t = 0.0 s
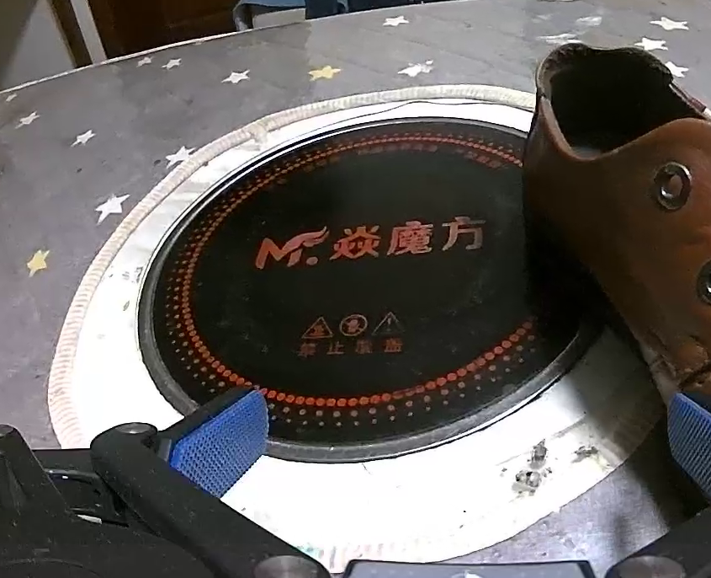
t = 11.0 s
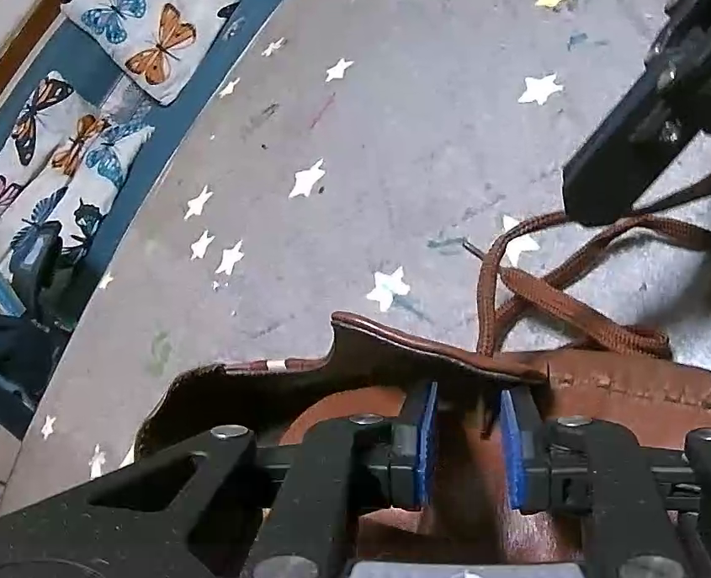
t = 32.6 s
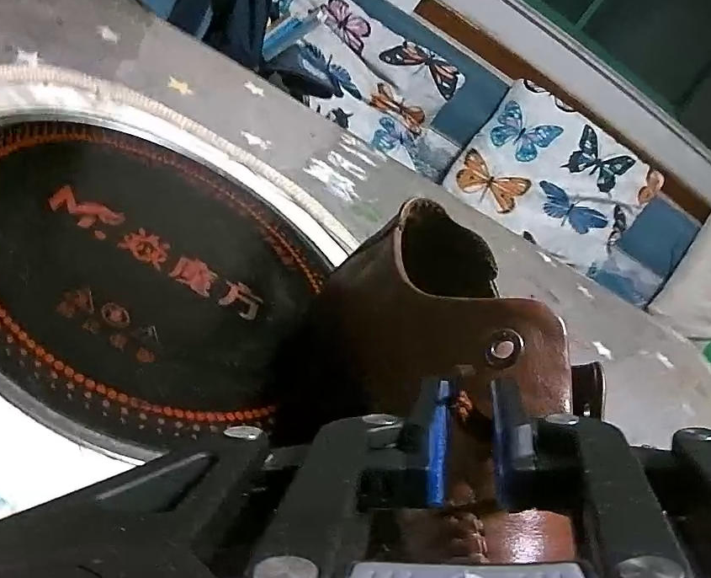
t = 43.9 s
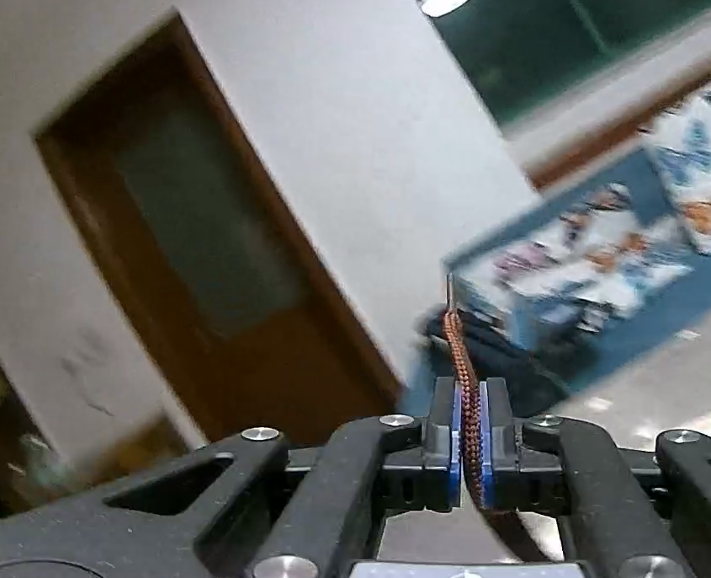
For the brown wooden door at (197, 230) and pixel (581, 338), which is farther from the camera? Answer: the brown wooden door at (197, 230)
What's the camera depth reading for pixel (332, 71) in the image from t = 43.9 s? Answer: 213.8 cm
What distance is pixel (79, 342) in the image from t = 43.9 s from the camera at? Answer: 253.0 cm
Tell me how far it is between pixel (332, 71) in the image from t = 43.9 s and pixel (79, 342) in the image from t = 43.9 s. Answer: 155.3 cm
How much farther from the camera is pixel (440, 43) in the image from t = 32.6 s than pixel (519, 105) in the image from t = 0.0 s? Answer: 144.1 cm
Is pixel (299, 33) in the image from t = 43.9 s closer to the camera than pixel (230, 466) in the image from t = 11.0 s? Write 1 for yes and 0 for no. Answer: 0
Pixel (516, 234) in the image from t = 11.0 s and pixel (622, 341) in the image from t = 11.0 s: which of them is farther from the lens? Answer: pixel (516, 234) in the image from t = 11.0 s
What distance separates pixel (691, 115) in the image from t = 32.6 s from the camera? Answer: 258.4 cm
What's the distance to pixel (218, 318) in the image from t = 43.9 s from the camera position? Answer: 266.3 cm
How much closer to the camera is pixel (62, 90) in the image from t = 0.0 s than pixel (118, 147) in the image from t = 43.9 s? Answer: 199.5 cm
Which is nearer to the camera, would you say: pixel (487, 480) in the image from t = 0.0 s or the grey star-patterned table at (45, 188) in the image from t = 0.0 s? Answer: pixel (487, 480) in the image from t = 0.0 s
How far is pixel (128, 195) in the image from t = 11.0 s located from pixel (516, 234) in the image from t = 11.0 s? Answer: 135.7 cm
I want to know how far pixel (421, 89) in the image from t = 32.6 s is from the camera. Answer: 175.8 cm
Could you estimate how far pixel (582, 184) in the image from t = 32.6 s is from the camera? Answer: 182.7 cm
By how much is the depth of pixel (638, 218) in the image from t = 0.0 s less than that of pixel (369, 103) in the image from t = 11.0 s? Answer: 20.0 cm
